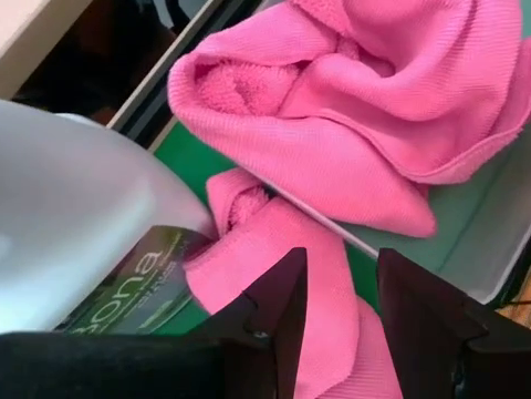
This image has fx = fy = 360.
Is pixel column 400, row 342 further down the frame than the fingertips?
Yes.
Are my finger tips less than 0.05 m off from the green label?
No.
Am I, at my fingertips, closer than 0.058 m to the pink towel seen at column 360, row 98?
No.
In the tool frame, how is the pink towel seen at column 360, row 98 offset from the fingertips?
Right by 0.023 m, then up by 0.043 m, then forward by 0.105 m.
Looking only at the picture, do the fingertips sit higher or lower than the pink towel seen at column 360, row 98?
Lower.
